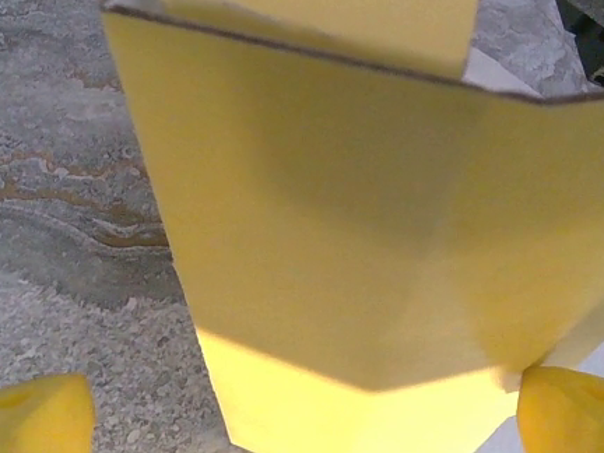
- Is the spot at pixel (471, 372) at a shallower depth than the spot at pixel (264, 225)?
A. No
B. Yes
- A. No
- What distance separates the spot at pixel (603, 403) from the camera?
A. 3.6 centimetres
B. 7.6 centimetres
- B. 7.6 centimetres
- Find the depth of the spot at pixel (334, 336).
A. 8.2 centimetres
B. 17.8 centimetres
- A. 8.2 centimetres
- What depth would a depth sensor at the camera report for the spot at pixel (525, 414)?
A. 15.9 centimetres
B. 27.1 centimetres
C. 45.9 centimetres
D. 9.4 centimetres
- D. 9.4 centimetres
